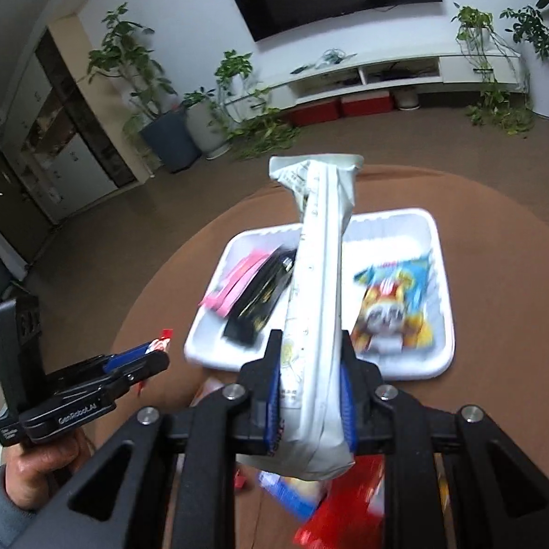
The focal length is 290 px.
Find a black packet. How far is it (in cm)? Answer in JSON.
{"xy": [251, 310], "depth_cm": 30.4}
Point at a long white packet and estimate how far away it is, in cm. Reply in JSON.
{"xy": [311, 449], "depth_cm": 8.0}
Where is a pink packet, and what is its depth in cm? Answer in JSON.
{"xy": [212, 301], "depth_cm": 32.1}
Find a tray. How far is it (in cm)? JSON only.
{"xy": [375, 238], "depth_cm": 33.9}
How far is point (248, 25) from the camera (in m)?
1.46
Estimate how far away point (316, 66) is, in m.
1.57
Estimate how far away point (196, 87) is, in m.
1.86
